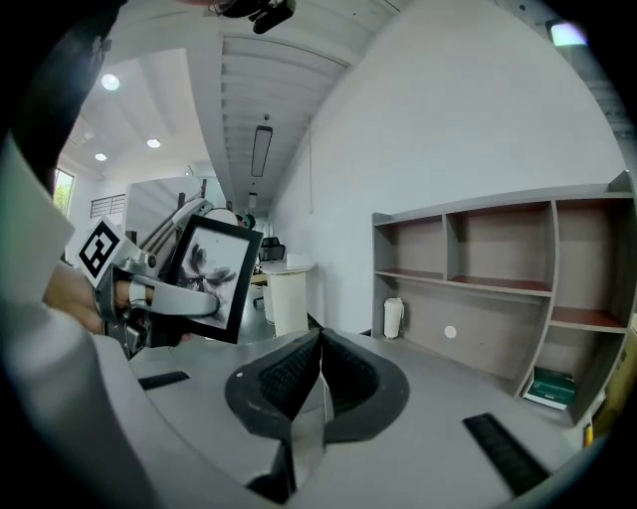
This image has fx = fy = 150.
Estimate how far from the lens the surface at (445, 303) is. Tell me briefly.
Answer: It's about 0.466 m away.
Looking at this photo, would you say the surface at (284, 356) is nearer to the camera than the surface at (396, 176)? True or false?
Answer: true
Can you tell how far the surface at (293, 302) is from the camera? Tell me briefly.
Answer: 1.147 m.
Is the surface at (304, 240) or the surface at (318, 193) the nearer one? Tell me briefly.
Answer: The surface at (318, 193) is closest.
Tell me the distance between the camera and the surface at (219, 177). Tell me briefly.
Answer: Its depth is about 2.447 m.
